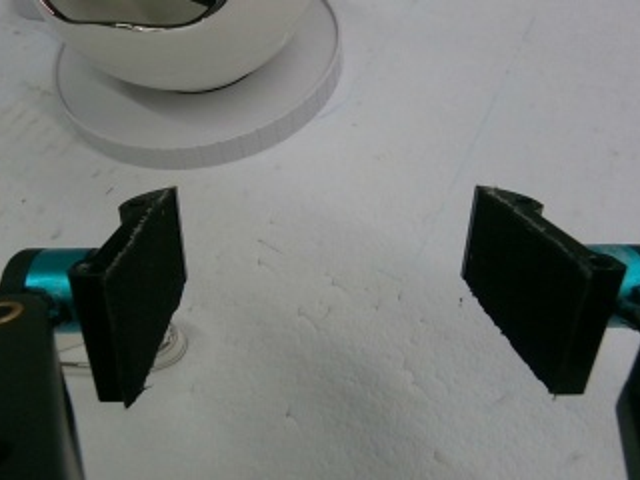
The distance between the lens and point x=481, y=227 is 4.1 inches.
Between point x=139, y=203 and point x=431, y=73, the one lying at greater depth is point x=431, y=73.
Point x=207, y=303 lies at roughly 7.1 inches from the camera.
